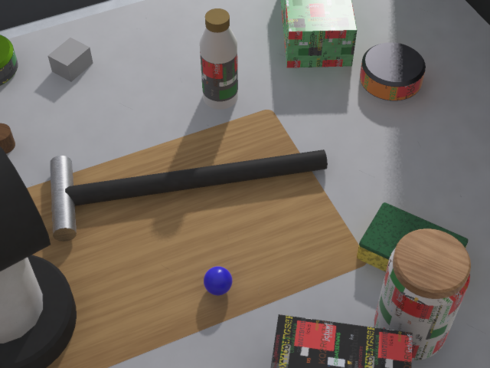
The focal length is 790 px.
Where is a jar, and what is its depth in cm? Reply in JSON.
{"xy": [423, 289], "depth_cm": 72.2}
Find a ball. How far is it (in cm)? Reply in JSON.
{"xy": [217, 280], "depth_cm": 85.5}
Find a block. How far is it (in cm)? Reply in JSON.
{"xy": [70, 59], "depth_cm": 107.2}
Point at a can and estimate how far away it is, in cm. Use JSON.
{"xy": [392, 71], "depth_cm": 104.7}
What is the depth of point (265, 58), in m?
1.115
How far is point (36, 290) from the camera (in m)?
0.806
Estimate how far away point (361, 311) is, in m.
0.865
